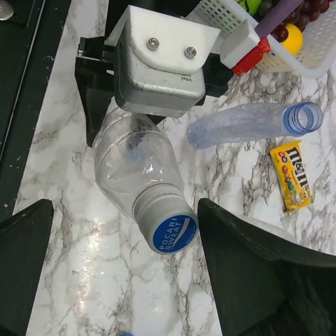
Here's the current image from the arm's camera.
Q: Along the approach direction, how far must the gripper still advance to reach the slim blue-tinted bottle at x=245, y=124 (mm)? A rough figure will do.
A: 170 mm
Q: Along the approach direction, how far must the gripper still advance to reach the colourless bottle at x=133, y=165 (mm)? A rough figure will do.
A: 33 mm
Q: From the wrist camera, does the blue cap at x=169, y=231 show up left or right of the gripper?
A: right
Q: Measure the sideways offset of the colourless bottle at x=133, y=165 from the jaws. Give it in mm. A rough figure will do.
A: 5 mm right
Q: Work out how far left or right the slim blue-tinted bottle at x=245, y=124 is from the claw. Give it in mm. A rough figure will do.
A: 140 mm right
